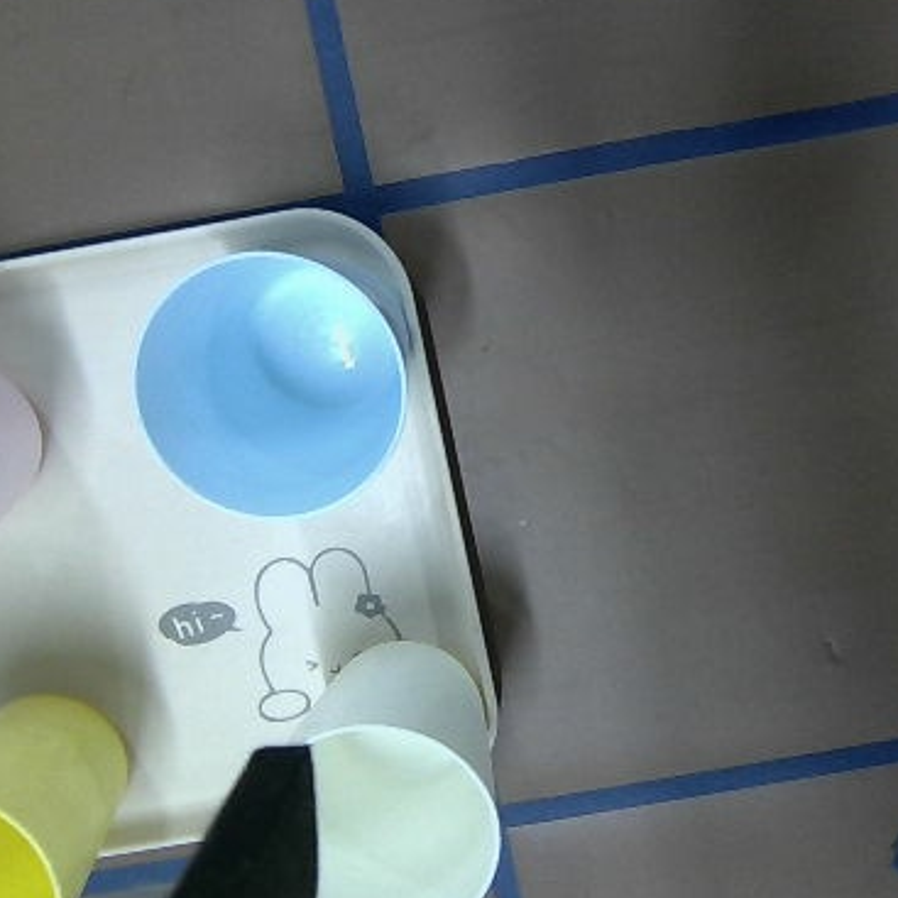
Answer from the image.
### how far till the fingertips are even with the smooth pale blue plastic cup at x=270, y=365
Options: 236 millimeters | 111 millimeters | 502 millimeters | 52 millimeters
236 millimeters

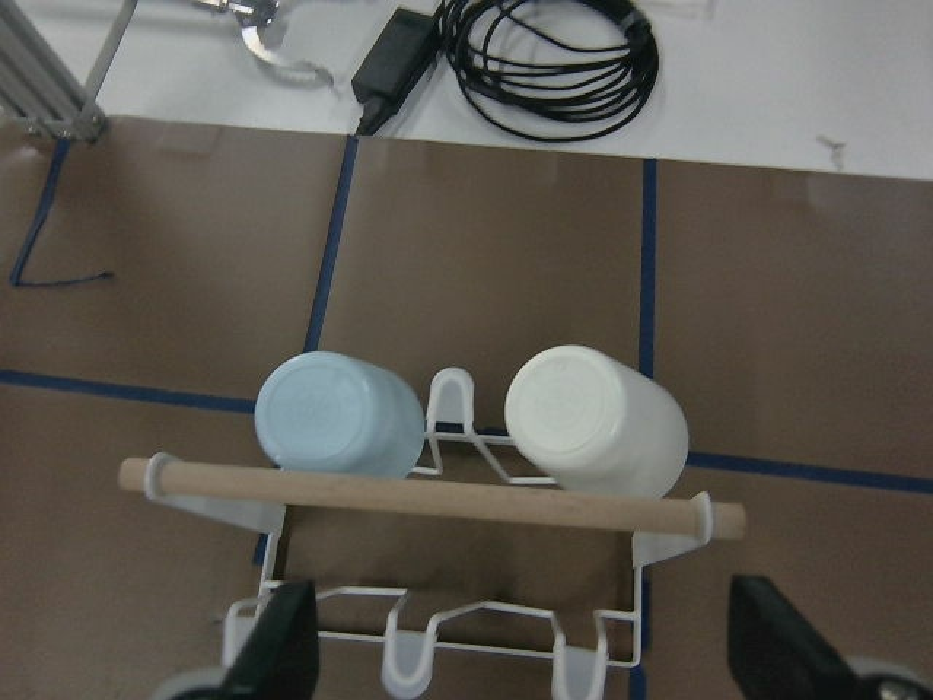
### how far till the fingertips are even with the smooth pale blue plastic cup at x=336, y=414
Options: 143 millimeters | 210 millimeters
143 millimeters

